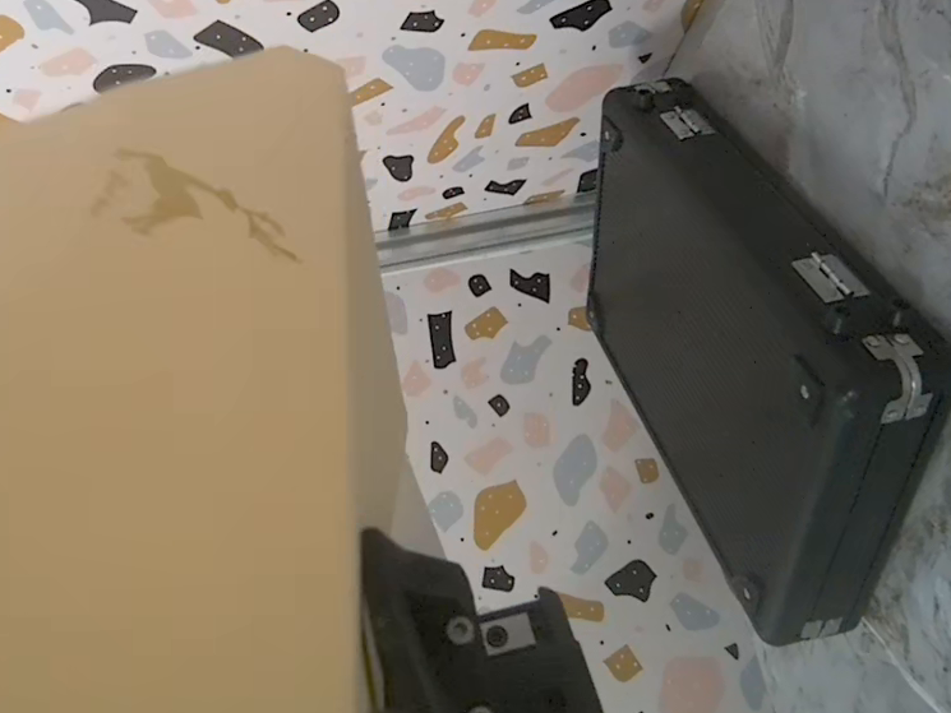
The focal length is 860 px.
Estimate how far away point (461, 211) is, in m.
0.835
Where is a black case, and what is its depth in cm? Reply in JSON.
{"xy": [789, 376], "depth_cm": 43.0}
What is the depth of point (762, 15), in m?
0.514
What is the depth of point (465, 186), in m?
0.794
